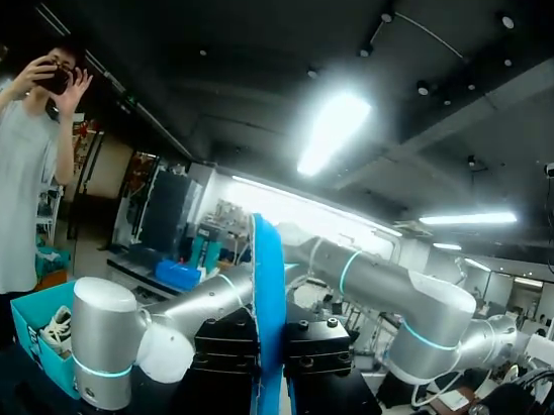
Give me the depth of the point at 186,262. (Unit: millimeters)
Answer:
1952
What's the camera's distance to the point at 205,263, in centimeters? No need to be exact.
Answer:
196
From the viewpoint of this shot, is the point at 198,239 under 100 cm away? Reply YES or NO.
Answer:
NO.
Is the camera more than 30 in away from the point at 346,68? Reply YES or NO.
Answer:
YES.
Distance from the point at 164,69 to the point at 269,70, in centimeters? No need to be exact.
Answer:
173
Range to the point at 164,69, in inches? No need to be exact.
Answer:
96
